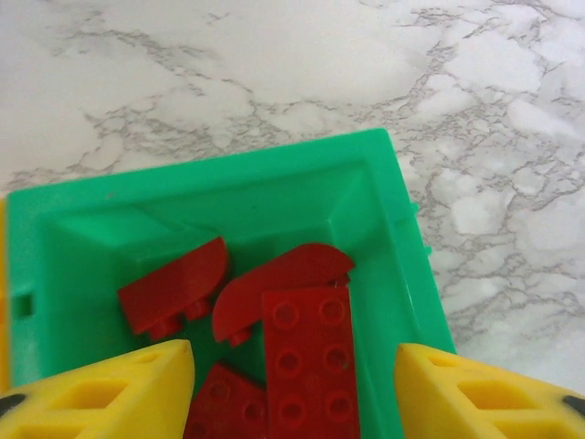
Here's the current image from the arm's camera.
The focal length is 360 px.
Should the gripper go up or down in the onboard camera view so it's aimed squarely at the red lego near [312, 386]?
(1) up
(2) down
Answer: 2
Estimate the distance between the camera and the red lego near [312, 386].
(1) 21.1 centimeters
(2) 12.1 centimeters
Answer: 2
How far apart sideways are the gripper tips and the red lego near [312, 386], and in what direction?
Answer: 0.6 centimeters to the right
